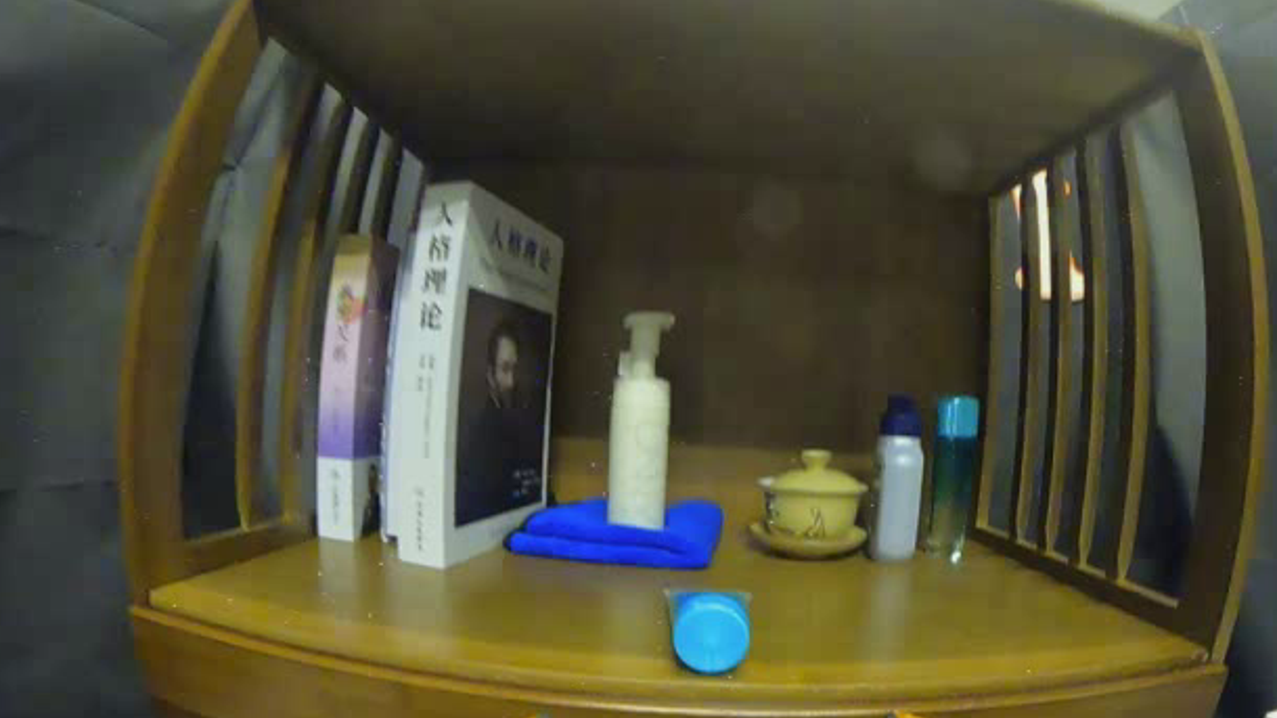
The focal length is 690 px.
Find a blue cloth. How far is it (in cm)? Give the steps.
Pixel: (568, 530)
Edge pixels: (518, 531), (719, 535)
Size in pixels = √((719 − 518)² + (535 − 531)²) = 201 px
True size ≈ 14.1 cm
Distance = focal length × true size / size in pixels = 690 × 14.1 / 201 = 48.4 cm
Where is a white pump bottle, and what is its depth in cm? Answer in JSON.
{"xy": [643, 390], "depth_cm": 50.6}
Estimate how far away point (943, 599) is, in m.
0.393
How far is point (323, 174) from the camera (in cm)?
38.6
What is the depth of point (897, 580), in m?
0.438
